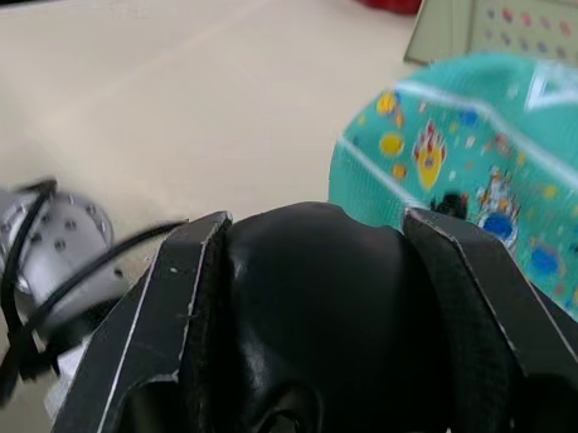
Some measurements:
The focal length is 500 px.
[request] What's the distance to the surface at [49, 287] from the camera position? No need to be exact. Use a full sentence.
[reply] The range from the camera to the surface at [49, 287] is 9 inches.
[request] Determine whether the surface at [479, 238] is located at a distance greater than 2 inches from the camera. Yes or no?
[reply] yes
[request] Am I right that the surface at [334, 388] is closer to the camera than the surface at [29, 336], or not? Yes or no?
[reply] yes
